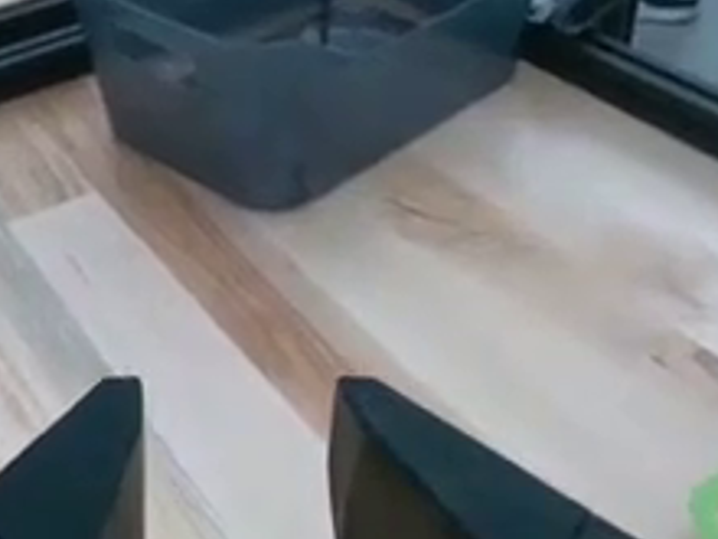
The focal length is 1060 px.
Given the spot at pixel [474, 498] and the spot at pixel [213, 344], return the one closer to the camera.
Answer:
spot at pixel [474, 498]
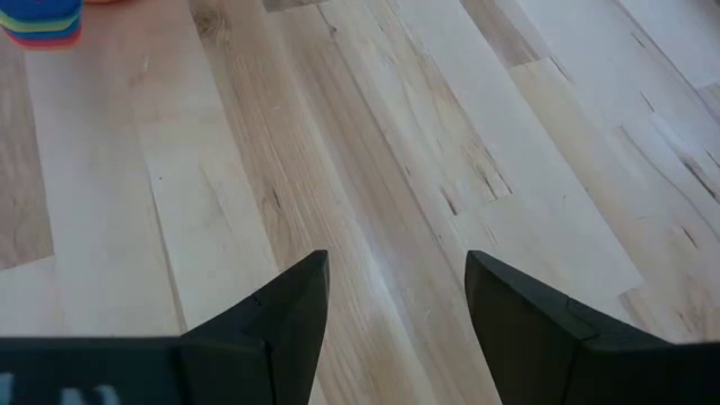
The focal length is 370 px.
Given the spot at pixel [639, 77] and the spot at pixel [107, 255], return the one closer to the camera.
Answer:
spot at pixel [107, 255]
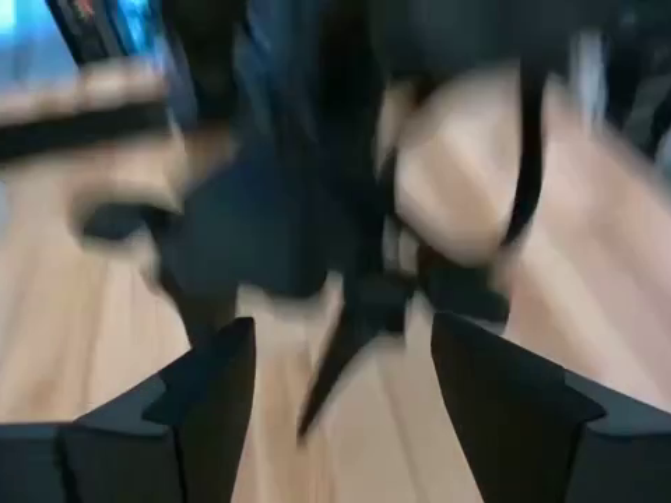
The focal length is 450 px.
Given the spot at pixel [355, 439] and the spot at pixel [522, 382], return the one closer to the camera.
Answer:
spot at pixel [522, 382]
